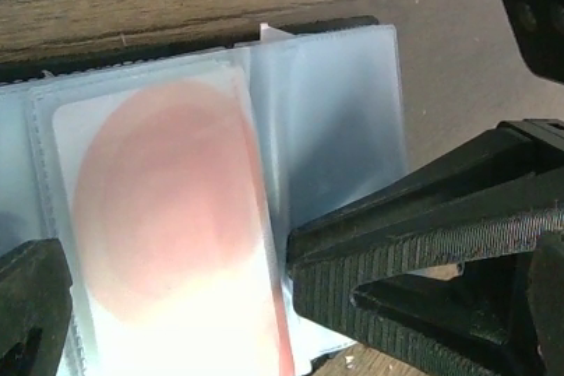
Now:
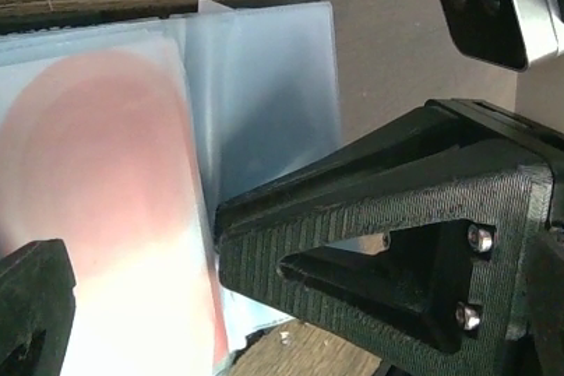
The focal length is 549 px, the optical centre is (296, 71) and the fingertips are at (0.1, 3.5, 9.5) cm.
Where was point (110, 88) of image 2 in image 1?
[182, 118]
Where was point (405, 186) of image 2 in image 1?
[480, 215]
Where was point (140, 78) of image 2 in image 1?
[209, 107]
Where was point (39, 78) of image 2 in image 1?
[118, 110]
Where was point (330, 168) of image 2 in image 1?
[400, 195]
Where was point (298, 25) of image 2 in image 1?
[361, 49]
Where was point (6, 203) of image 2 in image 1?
[90, 228]
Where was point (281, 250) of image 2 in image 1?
[354, 279]
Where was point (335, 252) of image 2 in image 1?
[408, 279]
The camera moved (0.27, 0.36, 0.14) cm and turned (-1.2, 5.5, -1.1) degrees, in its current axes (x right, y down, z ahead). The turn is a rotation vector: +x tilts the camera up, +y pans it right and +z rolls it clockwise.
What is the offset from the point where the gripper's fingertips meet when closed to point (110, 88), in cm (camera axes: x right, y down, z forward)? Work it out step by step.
In image 1: (182, 118)
Lens distortion: small
Without the rotation = (182, 118) rotated by (1.2, -5.5, 1.1) degrees = (125, 105)
Parallax in y = 105 − 88 = 17 px
Pixels from centre = 105 − 71 = 34 px
Depth = (focal length × move down − pixels from centre × move ahead) / parallax = (549 × 0.36 − 34 × 0.14) / 17 = (197.64 − 4.76) / 17 = 192.88 / 17 = 11.3 cm
Right of the camera = (x − centre x) × depth / focal length = (110 − 296) × 11.3 / 549 = -3.8 cm
Down from the camera = (y − centre y) × depth / focal length = (88 − 71) × 11.3 / 549 = 0.3 cm
From the fingertips = (right, down, depth) − fingertips = (-3.8, 0.3, 11.3) − (0.1, 3.5, 9.5) = (-3.9, -3.2, 1.8) cm
Between the fingers? no
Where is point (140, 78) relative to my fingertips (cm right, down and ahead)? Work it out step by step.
In image 1: (209, 107)
Lens distortion: small
Without the rotation = (209, 107) rotated by (1.2, -5.5, 1.1) degrees = (154, 94)
Parallax in y = 94 − 78 = 16 px
Pixels from centre = 94 − 71 = 23 px
Depth = (focal length × move down − pixels from centre × move ahead) / parallax = (549 × 0.36 − 23 × 0.14) / 16 = (197.64 − 3.22) / 16 = 194.42 / 16 = 12.2 cm
Right of the camera = (x − centre x) × depth / focal length = (140 − 296) × 12.2 / 549 = -3.5 cm
Down from the camera = (y − centre y) × depth / focal length = (78 − 71) × 12.2 / 549 = 0.2 cm
From the fingertips = (right, down, depth) − fingertips = (-3.5, 0.2, 12.2) − (0.1, 3.5, 9.5) = (-3.6, -3.3, 2.7) cm
Between the fingers? no
